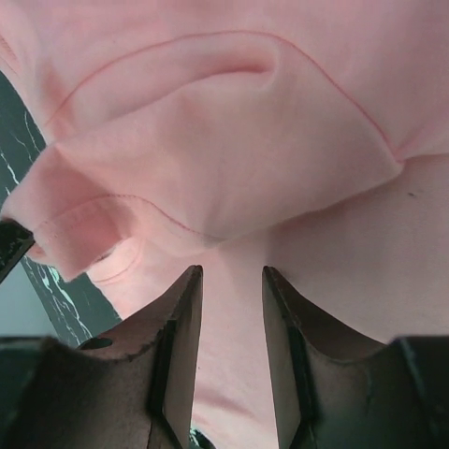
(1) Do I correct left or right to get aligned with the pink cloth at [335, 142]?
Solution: Right.
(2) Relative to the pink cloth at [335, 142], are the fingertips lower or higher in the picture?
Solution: Lower.
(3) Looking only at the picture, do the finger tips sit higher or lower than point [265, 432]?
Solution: Higher.
